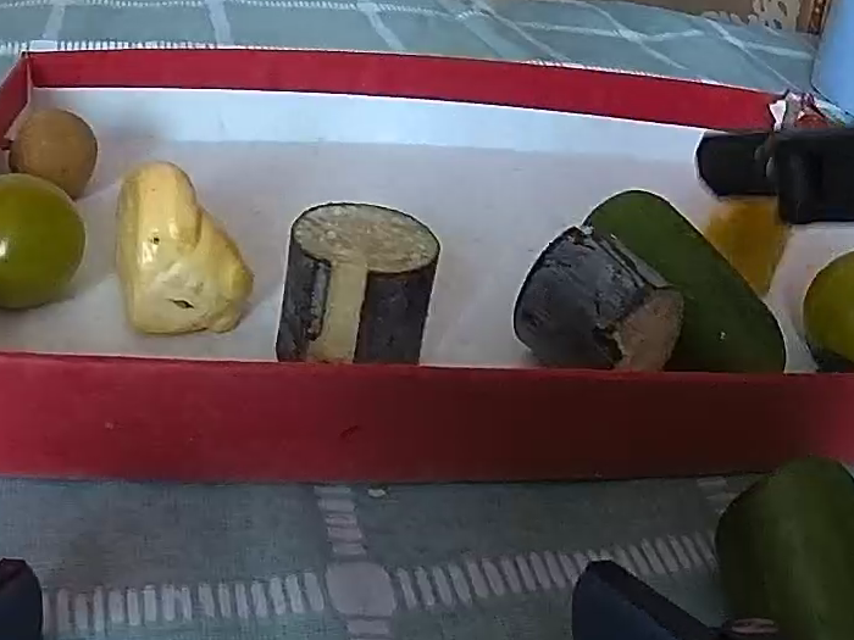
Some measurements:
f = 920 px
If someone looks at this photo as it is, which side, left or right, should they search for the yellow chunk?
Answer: Left.
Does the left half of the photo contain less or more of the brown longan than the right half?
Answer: More.
